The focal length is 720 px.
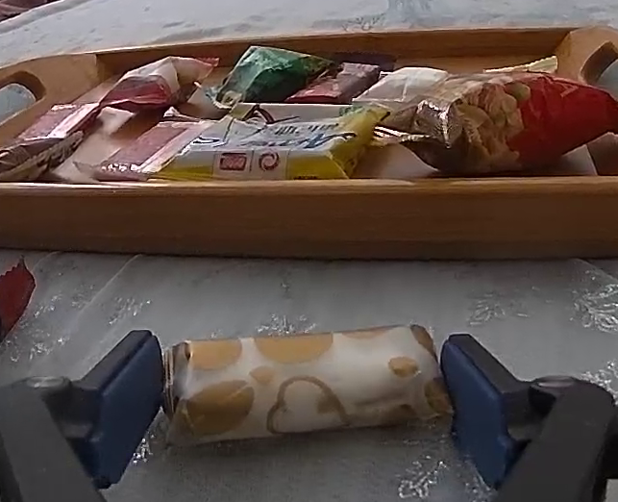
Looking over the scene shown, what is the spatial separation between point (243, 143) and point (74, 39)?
1.770 ft

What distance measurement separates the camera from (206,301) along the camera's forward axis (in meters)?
0.22

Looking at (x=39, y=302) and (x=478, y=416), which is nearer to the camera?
(x=478, y=416)

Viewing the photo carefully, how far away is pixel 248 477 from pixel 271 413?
16 millimetres

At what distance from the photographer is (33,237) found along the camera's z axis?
25.7cm

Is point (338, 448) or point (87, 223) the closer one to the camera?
point (338, 448)

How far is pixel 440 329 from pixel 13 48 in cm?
70.8

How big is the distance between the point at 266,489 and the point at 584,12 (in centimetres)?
54.4

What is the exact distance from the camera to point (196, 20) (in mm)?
718

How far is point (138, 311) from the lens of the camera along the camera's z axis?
216 mm

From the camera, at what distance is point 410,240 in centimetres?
22.3

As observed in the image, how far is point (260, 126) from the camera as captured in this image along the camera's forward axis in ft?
0.95

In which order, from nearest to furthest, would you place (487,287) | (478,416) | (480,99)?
(478,416) < (487,287) < (480,99)

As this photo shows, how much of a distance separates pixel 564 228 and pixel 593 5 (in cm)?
48.0

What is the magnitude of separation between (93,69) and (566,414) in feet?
1.48

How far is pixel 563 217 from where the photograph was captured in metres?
0.21

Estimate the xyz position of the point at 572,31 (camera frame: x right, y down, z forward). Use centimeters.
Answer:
(16.3, -13.2, 40.6)

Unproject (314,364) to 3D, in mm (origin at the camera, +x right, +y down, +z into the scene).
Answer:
(1, 23, 141)

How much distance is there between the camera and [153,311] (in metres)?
0.21

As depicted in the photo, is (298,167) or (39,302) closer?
(39,302)

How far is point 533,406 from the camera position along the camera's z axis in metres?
0.10

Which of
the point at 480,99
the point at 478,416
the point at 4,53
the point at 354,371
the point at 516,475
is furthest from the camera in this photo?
the point at 4,53

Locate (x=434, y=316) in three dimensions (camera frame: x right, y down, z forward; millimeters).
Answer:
(35, 19, 198)
